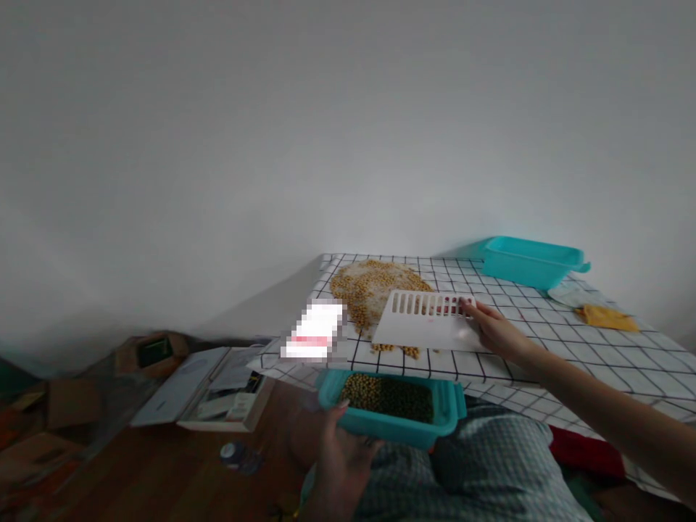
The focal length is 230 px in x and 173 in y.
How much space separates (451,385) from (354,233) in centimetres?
54.1

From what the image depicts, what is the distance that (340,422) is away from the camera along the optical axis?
0.340 m

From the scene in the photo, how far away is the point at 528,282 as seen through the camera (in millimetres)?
502

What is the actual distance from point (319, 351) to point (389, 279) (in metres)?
0.269

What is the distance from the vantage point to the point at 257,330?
98.3cm

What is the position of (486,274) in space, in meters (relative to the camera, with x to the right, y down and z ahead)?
(0.360, 0.046, 0.566)

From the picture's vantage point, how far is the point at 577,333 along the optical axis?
365 mm

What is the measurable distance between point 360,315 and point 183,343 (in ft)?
3.903

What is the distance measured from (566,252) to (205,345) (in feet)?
5.332

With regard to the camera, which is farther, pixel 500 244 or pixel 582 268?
pixel 500 244

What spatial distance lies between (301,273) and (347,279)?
0.930 feet

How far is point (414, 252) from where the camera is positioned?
69.1 centimetres

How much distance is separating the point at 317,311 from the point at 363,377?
19.5 centimetres

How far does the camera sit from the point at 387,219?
69.0cm

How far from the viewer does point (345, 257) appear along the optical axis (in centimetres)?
69.7

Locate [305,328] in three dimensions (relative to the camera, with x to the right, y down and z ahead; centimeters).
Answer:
(-7.5, 16.4, 42.4)

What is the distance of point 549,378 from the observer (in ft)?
0.879

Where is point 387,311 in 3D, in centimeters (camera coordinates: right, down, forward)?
(6.5, 11.2, 37.2)

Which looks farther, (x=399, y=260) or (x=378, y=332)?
(x=399, y=260)

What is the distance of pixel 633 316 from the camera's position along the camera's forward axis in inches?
15.26

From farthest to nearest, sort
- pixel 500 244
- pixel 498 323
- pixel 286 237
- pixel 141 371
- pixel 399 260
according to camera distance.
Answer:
1. pixel 141 371
2. pixel 286 237
3. pixel 399 260
4. pixel 500 244
5. pixel 498 323

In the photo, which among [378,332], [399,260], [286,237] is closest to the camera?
[378,332]

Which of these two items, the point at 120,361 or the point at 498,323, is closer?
the point at 498,323
